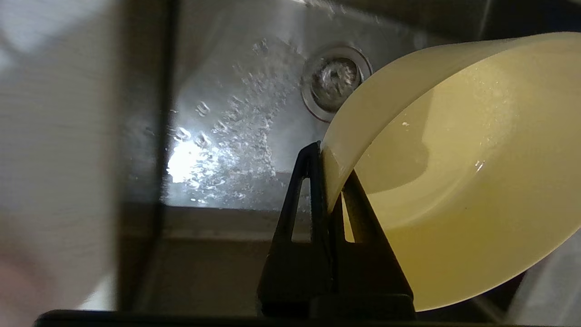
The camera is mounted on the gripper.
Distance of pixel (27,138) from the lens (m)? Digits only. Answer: 0.179
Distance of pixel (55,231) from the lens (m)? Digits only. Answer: 0.199
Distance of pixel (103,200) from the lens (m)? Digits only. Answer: 0.203
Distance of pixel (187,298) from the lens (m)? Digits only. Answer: 0.371
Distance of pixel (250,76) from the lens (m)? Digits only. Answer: 0.423
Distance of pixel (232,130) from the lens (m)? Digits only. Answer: 0.440
